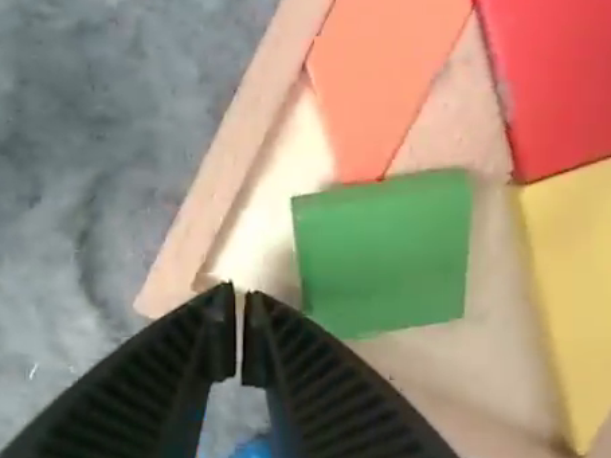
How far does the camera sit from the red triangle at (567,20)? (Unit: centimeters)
The depth is 13.2 centimetres.
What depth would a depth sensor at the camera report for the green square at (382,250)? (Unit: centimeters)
I'd estimate 13.6 centimetres.
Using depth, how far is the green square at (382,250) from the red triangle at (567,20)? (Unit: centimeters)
About 6.2 centimetres apart.
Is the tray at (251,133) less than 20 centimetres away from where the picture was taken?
yes
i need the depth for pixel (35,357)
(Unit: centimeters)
Around 14.3 centimetres.
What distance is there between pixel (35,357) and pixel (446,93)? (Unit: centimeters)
approx 11.3 centimetres
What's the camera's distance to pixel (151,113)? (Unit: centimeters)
Looks like 13.3 centimetres.
